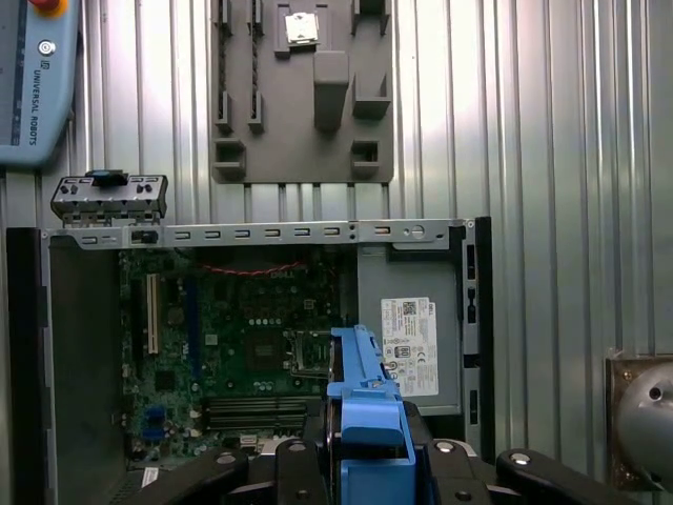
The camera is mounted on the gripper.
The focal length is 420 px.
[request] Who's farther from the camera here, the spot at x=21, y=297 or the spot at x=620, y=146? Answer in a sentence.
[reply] Between the spot at x=21, y=297 and the spot at x=620, y=146, the one lying at greater depth is the spot at x=620, y=146.
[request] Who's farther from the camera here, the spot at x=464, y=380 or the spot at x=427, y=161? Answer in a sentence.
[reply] Between the spot at x=464, y=380 and the spot at x=427, y=161, the one lying at greater depth is the spot at x=427, y=161.
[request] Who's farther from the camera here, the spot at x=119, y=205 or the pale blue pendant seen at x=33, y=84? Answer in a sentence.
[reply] Between the spot at x=119, y=205 and the pale blue pendant seen at x=33, y=84, the one lying at greater depth is the pale blue pendant seen at x=33, y=84.
